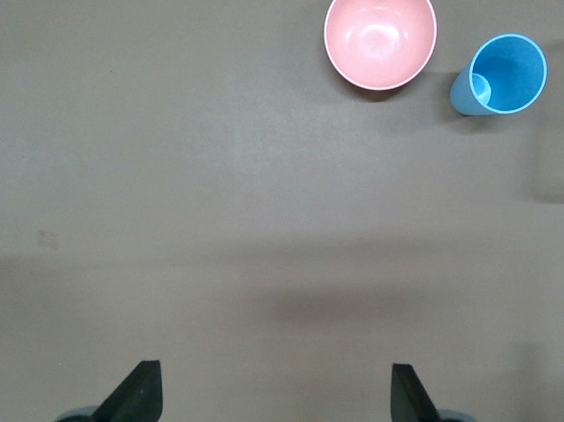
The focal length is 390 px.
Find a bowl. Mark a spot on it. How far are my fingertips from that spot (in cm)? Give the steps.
Where the fingertips would meet: at (280, 372), depth ≈ 16.4 cm
Bowl: at (380, 26), depth ≈ 49.5 cm
Ahead = object depth − fingertip depth = 49.5 − 16.4 = 33.1 cm
Right of the fingertips ≈ 10.6 cm
Down from the fingertips ≈ -31.9 cm
Total distance = √(ahead² + right² + down²) = √(33.1² + 10.6² + (-31.9)²) = 47.2 cm
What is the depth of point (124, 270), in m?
0.570
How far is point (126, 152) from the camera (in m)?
0.547
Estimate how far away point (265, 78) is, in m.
0.526
